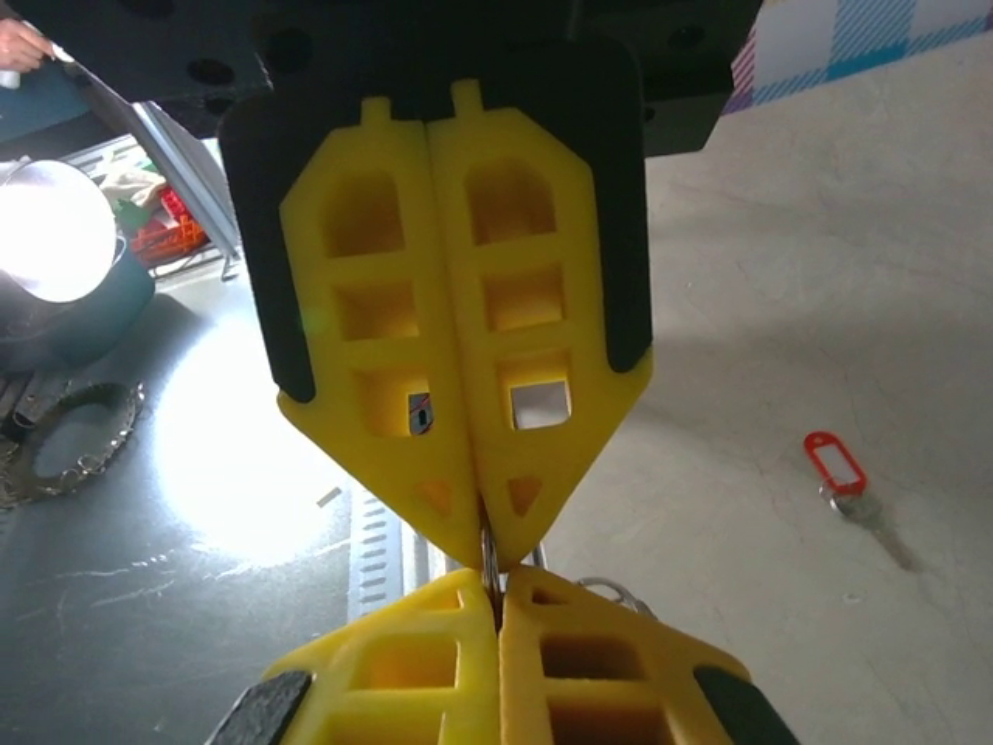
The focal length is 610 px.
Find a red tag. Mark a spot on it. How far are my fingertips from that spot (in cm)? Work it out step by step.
Where the fingertips would meet: at (499, 604), depth ≈ 9.3 cm
Red tag: at (843, 474), depth ≈ 37.5 cm
Ahead = object depth - fingertip depth = 37.5 - 9.3 = 28.2 cm
Right of the fingertips ≈ 21.8 cm
Down from the fingertips ≈ 2.6 cm
Straight-line distance = √(ahead² + right² + down²) = √(28.2² + 21.8² + 2.6²) = 35.7 cm
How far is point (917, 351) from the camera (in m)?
0.417
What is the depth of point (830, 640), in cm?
32.3
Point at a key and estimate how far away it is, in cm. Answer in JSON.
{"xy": [860, 511], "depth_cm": 36.0}
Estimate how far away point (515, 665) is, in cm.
6.4
